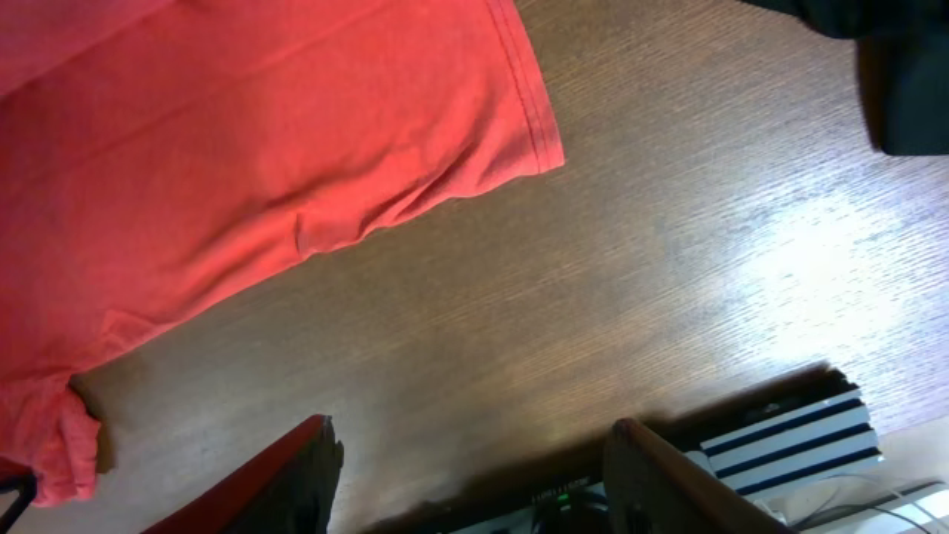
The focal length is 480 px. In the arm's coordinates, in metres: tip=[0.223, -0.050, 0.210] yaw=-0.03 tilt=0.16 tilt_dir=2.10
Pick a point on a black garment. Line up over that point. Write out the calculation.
Black garment: at (900, 27)
Going straight down, the gripper lands at: (502, 221)
Offset right in the image ≈ 0.201 m
Offset up in the image ≈ 0.109 m
Image right, in the arm's axes = (cos(yaw), sin(yaw)) = (cos(-0.03), sin(-0.03)) = (1.000, -0.030)
Image up, in the arm's axes = (-sin(yaw), cos(yaw)) = (0.030, 1.000)
Move = offset right · image right + offset up · image up = 0.201 · (1.000, -0.030) + 0.109 · (0.030, 1.000) = (0.204, 0.103) m
Target = tip + move = (0.223, -0.050) + (0.204, 0.103) = (0.427, 0.053) m
Length of the move = √(0.204² + 0.103²) = 0.229 m
Lined up before moving (within 0.02 m)? 0.229 ≥ 0.02, so no
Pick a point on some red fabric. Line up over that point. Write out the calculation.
Red fabric: at (252, 128)
Going straight down, the gripper lands at: (502, 221)
Offset right in the image ≈ -0.159 m
Offset up in the image ≈ 0.056 m
Image right, in the arm's axes = (cos(yaw), sin(yaw)) = (cos(-0.03), sin(-0.03)) = (1.000, -0.030)
Image up, in the arm's axes = (-sin(yaw), cos(yaw)) = (0.030, 1.000)
Move = offset right · image right + offset up · image up = -0.159 · (1.000, -0.030) + 0.056 · (0.030, 1.000) = (-0.157, 0.061) m
Target = tip + move = (0.223, -0.050) + (-0.157, 0.061) = (0.066, 0.011) m
Length of the move = √((-0.157)² + 0.061²) = 0.168 m
Lined up before moving (within 0.02 m)? 0.168 ≥ 0.02, so no
